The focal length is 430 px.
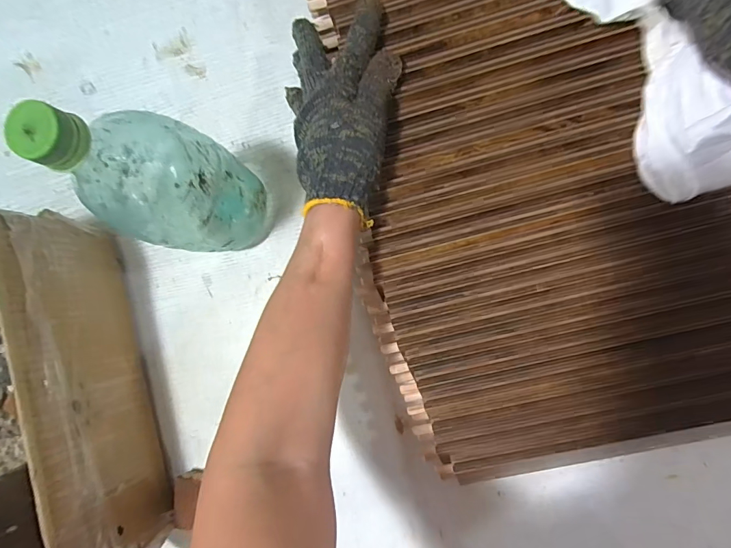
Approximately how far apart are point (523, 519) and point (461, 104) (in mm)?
367

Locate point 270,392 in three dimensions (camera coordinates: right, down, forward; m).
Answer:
(-0.056, 0.072, 0.256)

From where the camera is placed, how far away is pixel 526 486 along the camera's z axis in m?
0.37

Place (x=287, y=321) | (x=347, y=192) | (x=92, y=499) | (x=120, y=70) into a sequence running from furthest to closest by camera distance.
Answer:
(x=120, y=70) > (x=92, y=499) > (x=347, y=192) > (x=287, y=321)

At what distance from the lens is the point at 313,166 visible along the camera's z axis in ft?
1.07

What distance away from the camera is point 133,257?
17.78 inches

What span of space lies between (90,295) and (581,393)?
0.43 m

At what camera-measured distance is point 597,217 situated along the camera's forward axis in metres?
0.32

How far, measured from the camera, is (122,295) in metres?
0.44

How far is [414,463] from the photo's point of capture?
1.281 ft

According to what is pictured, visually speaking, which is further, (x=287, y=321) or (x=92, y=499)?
(x=92, y=499)

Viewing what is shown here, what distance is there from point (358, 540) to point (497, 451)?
17.5 cm

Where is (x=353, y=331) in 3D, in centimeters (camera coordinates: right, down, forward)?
(-1.0, 5.5, 39.7)

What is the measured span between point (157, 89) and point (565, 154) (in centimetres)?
39.3

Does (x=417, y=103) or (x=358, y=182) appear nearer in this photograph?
(x=358, y=182)

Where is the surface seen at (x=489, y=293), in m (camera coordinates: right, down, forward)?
(0.101, 0.017, 0.336)

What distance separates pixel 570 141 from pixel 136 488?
478 millimetres

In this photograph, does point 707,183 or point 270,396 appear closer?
point 270,396

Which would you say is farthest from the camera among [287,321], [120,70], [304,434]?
[120,70]

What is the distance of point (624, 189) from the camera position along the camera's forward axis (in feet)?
1.05

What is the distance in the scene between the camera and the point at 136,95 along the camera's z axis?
1.496 ft

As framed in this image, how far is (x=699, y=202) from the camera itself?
309 mm

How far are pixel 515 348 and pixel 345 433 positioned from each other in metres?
0.18
